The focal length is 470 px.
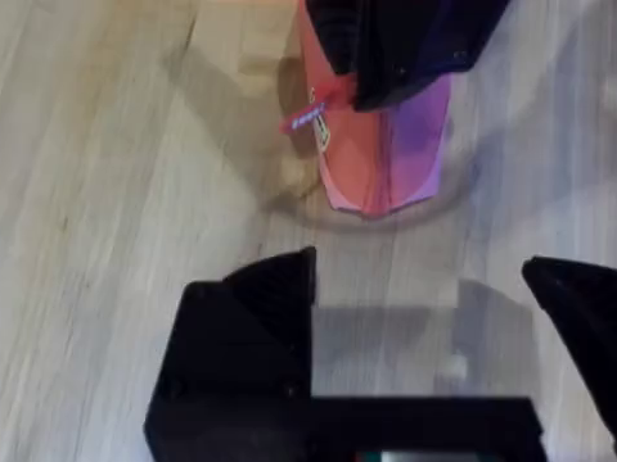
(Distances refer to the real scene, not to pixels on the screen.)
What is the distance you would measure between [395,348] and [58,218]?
10.18 inches

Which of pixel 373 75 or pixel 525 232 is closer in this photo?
pixel 373 75

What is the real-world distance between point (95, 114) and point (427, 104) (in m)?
0.25

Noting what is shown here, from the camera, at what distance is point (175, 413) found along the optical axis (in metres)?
0.11

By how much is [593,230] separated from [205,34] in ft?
1.06

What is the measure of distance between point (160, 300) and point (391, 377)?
16.6 cm

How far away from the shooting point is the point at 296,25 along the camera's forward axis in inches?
14.60

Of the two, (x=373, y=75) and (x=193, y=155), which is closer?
(x=373, y=75)

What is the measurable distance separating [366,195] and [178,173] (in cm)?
14.6

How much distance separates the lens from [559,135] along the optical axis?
0.34 meters

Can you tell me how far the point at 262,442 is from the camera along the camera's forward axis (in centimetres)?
10.2

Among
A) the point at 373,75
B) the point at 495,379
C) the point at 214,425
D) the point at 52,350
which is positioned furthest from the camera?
the point at 52,350

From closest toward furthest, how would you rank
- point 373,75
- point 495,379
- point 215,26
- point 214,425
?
point 214,425 → point 373,75 → point 495,379 → point 215,26

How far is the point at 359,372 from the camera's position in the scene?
30.7cm

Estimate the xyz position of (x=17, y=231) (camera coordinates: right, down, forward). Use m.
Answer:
(-0.213, 0.001, 0.346)

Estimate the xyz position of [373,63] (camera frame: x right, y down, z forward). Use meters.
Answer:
(0.026, -0.067, 0.188)

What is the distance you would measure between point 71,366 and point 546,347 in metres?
0.32

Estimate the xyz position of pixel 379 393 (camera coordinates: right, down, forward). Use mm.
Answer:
(47, 106, 304)

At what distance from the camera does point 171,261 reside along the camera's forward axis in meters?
0.33

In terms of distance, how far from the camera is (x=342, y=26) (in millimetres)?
200

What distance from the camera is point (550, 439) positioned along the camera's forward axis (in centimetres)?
29.0

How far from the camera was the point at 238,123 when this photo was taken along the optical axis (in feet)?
1.16

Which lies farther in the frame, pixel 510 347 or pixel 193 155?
pixel 193 155
